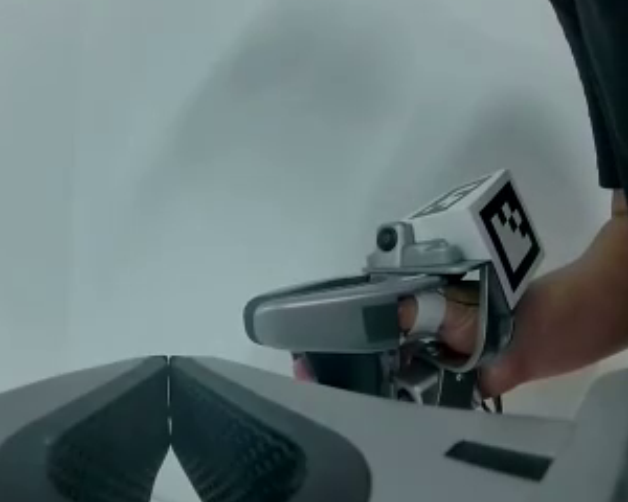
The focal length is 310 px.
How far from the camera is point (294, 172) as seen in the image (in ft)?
1.478

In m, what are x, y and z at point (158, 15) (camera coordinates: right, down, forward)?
(-0.269, -0.468, 0.462)

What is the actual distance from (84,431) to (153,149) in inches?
20.17

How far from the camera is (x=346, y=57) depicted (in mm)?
438

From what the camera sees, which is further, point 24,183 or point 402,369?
point 24,183

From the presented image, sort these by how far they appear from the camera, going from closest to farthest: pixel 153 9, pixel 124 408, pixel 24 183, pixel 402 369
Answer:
pixel 124 408, pixel 402 369, pixel 24 183, pixel 153 9

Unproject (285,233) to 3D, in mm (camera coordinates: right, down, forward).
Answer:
(-38, -24, 450)

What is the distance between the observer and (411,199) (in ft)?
1.420

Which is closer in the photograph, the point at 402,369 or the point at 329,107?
the point at 402,369

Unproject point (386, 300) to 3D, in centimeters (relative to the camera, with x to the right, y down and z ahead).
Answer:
(3.8, 2.6, 17.7)

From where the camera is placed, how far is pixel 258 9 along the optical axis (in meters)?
0.446

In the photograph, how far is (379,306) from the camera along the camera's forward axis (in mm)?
176

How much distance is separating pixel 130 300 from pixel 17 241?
0.729 feet

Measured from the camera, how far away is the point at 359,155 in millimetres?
440

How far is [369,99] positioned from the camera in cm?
43.7

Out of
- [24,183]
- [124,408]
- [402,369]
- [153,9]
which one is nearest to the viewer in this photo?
[124,408]

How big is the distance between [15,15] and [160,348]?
2.210ft

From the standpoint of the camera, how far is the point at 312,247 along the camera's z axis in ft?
1.462

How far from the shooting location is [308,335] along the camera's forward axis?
0.168 metres

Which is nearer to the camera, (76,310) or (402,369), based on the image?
(402,369)

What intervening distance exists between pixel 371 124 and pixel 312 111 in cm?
8.4

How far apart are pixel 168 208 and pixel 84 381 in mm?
441

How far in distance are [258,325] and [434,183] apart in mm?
344
